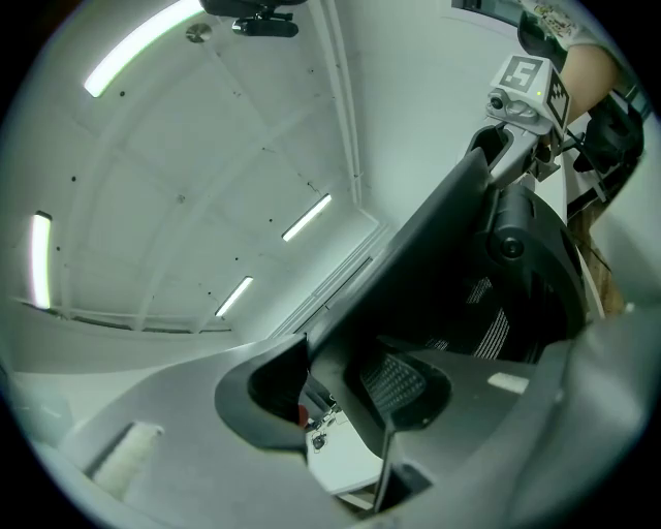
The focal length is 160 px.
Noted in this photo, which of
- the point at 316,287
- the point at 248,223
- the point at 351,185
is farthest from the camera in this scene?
the point at 316,287

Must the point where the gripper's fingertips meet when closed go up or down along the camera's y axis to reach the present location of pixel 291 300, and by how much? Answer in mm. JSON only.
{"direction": "down", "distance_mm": 840}

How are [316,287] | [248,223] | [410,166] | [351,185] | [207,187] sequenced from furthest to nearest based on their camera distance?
1. [316,287]
2. [351,185]
3. [248,223]
4. [410,166]
5. [207,187]

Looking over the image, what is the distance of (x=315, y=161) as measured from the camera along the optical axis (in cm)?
242.1

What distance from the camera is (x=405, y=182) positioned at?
7.490 ft

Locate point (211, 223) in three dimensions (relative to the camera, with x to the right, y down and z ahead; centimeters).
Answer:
(-170.7, -54.4, 189.6)

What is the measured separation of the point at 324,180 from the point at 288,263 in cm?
202.8

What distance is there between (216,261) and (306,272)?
186.4 centimetres

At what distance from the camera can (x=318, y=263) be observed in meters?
3.527

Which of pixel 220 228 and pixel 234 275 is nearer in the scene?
pixel 220 228

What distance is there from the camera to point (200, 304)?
263.9cm

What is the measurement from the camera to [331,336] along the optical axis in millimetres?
110

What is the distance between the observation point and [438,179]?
1.740 meters

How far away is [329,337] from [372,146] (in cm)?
286.4

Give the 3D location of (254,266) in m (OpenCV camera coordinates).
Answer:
(-1.592, 0.095, 3.101)

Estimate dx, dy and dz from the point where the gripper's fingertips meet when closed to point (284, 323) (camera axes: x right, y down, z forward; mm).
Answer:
(-1060, 1386, 3271)

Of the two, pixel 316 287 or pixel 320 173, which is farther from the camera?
pixel 316 287

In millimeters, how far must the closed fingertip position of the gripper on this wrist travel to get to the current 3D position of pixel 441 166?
2389

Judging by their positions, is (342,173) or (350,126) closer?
(350,126)

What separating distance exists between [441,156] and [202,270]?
12.772 feet

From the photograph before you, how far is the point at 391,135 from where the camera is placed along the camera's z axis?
172.4cm

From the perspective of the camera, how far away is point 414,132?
56.93 inches

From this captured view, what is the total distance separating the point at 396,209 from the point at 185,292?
14.509 ft

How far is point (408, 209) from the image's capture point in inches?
108.72

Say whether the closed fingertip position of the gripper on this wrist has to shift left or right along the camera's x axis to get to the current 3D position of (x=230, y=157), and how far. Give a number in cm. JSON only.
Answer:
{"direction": "left", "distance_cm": 121.3}

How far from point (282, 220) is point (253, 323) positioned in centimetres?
267.4

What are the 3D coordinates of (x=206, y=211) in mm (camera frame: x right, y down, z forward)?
(-1662, -674, 1718)
